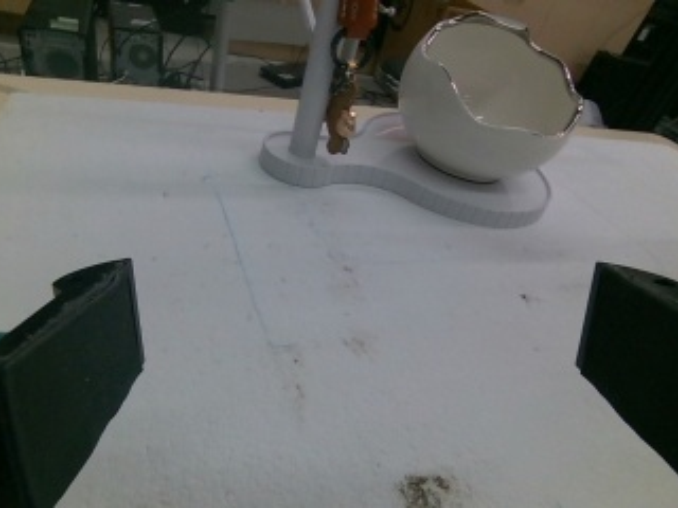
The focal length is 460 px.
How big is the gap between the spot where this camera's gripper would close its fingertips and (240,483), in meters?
0.10

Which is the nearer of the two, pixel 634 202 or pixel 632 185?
pixel 634 202

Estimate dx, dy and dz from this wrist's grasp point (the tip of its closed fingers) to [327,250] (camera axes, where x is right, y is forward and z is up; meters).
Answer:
(-0.011, 0.162, 0.009)

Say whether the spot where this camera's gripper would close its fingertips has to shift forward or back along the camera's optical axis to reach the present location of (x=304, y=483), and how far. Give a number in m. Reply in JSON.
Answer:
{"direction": "forward", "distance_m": 0.053}

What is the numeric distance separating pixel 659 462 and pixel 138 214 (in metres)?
0.29

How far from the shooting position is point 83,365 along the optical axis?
0.215 feet

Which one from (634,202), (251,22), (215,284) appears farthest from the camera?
(251,22)

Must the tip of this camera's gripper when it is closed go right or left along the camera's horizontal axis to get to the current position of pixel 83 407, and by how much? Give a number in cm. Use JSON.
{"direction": "left", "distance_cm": 4.1}

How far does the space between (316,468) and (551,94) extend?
34.0cm

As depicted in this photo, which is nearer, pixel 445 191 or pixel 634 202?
pixel 445 191

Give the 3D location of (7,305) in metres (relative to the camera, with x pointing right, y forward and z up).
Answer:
(-0.143, 0.190, -0.022)

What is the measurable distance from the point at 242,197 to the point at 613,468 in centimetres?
24.3

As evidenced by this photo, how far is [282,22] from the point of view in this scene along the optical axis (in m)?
1.84

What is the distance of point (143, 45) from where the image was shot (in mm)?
1433

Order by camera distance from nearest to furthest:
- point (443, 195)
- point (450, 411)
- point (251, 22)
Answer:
1. point (450, 411)
2. point (443, 195)
3. point (251, 22)

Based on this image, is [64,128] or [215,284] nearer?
[215,284]

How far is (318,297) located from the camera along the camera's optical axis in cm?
24.4

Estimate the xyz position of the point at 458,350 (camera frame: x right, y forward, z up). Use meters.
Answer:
(0.061, 0.241, -0.050)

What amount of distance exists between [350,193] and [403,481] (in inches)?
8.08

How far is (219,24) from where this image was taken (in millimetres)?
1648

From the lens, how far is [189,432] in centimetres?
17.0

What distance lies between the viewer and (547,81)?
378 millimetres

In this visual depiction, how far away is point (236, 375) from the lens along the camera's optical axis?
19.4 centimetres

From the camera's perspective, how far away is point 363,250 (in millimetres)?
285

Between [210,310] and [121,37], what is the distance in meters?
1.51

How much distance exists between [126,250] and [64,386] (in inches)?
7.38

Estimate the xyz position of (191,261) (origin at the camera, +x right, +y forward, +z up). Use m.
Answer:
(-0.078, 0.240, -0.004)
